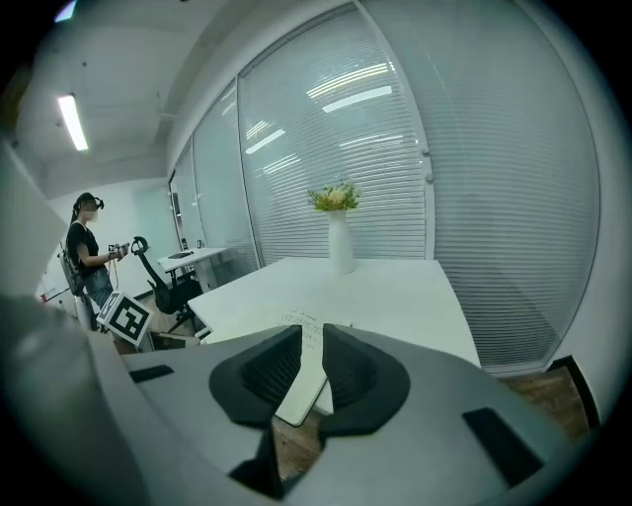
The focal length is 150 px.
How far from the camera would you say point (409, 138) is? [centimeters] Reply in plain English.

From the viewpoint of this photo, point (409, 138) is 43.8 centimeters away.

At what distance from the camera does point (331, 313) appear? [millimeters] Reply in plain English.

The depth of point (331, 313) is 324 millimeters.

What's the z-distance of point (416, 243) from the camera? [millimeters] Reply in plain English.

In this image, the depth of point (416, 243) is roughly 535 millimeters.

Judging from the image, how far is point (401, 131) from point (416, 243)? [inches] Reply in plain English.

The estimated distance from point (416, 243) to point (401, 131) is 17.7 inches.

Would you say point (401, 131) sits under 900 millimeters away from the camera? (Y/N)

Y

